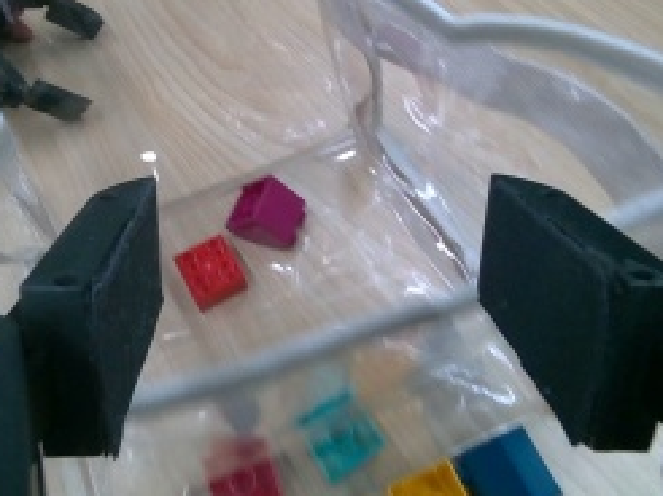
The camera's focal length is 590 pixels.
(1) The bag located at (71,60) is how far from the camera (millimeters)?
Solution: approx. 453 millimeters
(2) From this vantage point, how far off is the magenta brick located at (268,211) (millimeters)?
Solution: approx. 337 millimeters
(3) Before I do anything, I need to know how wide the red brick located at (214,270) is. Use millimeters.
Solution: approx. 31 millimeters
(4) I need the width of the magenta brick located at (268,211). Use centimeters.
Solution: approx. 4.3 centimeters
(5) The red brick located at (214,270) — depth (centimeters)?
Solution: approx. 32.8 centimeters
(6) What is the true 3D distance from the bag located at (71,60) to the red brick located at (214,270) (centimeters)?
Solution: approx. 22.6 centimeters
